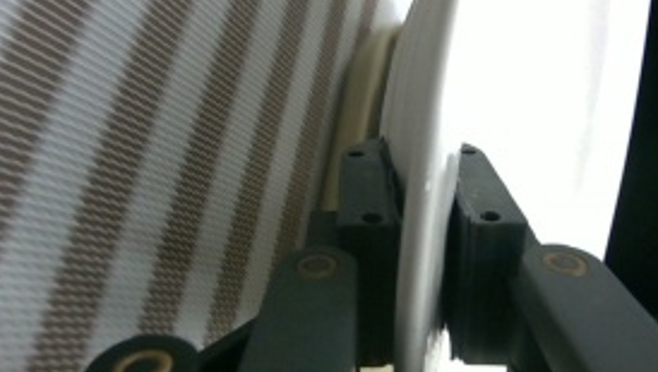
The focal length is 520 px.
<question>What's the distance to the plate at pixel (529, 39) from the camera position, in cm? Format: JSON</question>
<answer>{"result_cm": 16.7}</answer>
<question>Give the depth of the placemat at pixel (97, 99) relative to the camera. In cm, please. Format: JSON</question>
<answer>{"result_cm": 10.3}</answer>
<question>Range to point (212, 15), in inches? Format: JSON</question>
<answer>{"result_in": 5.0}</answer>
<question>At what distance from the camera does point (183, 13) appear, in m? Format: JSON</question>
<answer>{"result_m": 0.120}</answer>
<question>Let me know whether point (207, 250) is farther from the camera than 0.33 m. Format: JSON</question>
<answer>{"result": false}</answer>
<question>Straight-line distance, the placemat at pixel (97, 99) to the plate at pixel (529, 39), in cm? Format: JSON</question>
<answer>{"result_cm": 13.3}</answer>
